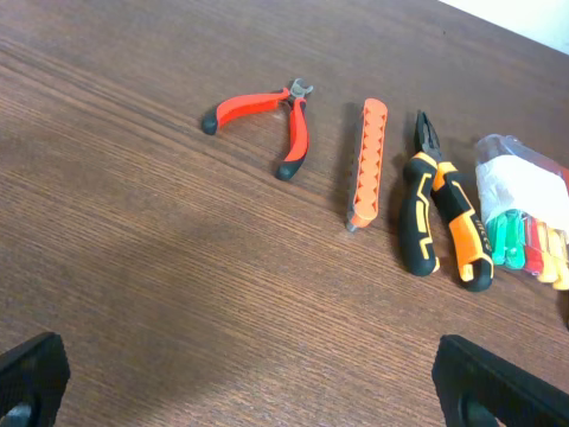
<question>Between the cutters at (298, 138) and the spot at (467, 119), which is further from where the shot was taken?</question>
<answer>Of the pair the spot at (467, 119) and the cutters at (298, 138), the one farther out is the spot at (467, 119).</answer>
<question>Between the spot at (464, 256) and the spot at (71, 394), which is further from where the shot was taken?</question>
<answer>Of the pair the spot at (71, 394) and the spot at (464, 256), the one farther out is the spot at (464, 256).</answer>
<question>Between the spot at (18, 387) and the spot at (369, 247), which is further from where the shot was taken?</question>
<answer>Of the pair the spot at (369, 247) and the spot at (18, 387), the one farther out is the spot at (369, 247).</answer>
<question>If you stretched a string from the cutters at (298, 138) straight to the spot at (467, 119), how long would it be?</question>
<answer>A straight line from the cutters at (298, 138) to the spot at (467, 119) would be 20.1 cm long.</answer>
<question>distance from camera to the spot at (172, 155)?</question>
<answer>Relative to the camera, the spot at (172, 155) sits at a depth of 25.0 cm.</answer>
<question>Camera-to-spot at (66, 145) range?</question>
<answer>The camera is separated from the spot at (66, 145) by 22.9 cm.</answer>
